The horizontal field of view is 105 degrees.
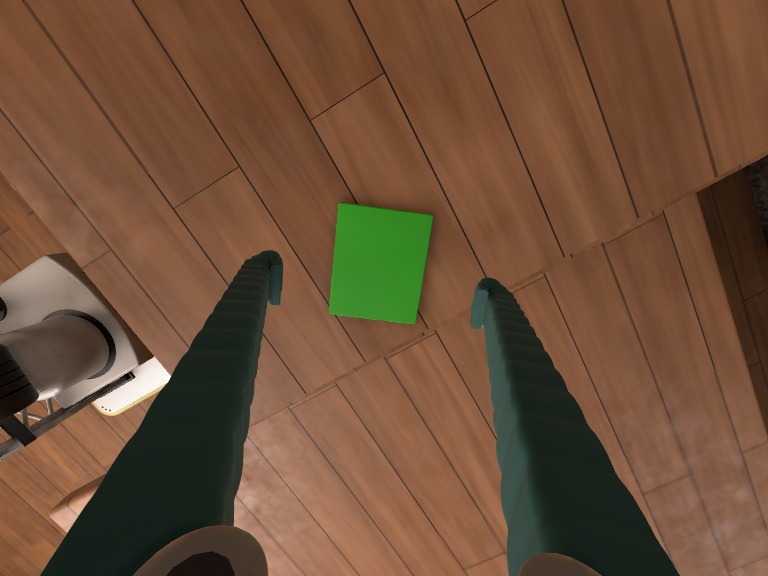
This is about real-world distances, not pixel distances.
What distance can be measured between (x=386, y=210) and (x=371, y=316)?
15.2cm

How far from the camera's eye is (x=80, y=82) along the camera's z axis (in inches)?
14.34

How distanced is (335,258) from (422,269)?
12.3 centimetres

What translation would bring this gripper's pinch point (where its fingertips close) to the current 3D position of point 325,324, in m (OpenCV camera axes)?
(-0.083, 0.056, 0.141)

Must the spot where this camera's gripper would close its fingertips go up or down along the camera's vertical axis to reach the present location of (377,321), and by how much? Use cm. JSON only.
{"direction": "down", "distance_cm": 5.2}

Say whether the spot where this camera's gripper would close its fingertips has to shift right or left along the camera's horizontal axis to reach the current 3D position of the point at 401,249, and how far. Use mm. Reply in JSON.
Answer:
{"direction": "right", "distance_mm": 29}

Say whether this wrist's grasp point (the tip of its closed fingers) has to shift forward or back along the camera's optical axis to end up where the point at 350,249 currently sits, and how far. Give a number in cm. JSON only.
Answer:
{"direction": "forward", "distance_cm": 10.6}

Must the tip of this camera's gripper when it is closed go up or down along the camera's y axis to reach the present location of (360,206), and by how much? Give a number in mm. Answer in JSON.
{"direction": "up", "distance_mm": 108}

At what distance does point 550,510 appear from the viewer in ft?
0.205

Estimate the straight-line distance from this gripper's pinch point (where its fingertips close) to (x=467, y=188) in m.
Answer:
0.202

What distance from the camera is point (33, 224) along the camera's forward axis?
1.225 m

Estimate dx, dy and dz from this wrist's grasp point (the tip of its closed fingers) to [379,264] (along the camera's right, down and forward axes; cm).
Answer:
(-0.1, -3.2, 11.2)

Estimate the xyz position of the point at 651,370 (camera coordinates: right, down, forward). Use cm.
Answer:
(52.5, 16.2, 58.0)

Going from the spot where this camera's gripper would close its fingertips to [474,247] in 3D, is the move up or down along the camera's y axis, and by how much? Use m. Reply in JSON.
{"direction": "up", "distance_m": 0.056}

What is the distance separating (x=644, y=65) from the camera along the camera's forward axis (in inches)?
14.44

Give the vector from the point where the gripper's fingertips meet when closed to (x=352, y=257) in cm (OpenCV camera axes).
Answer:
(-3.9, -4.1, 10.9)

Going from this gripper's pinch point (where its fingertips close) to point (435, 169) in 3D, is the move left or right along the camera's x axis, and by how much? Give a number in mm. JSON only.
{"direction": "right", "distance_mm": 73}

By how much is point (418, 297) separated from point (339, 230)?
0.146 meters

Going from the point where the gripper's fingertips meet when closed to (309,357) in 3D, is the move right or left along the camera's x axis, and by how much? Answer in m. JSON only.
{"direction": "left", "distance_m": 0.110}

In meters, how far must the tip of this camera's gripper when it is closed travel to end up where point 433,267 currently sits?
0.146
